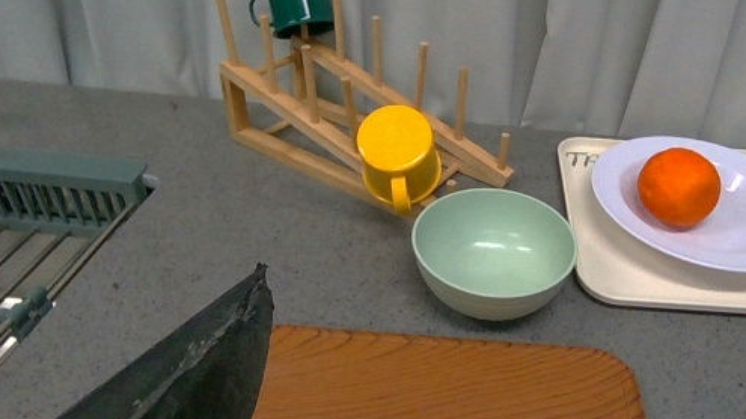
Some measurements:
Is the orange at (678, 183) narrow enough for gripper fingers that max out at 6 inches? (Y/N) Y
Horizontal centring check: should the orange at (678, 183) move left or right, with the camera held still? left
